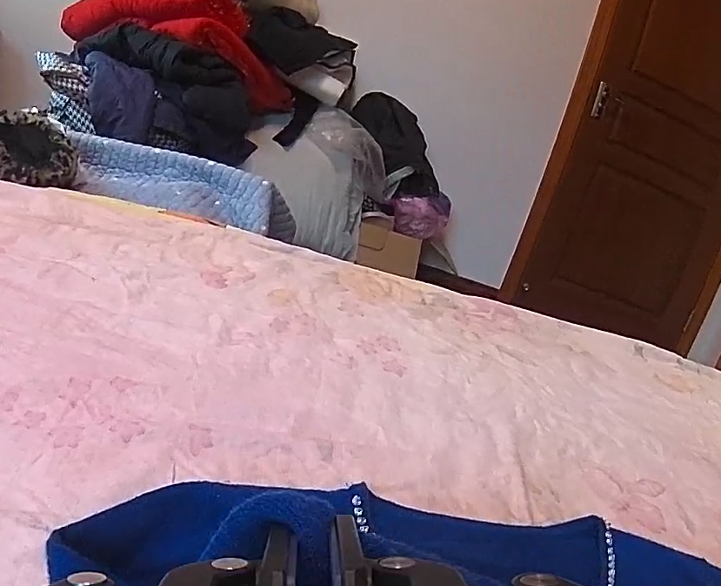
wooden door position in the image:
column 667, row 91
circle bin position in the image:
not in view
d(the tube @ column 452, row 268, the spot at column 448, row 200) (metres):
tube not visible
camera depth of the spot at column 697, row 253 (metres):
2.34
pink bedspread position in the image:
column 58, row 370
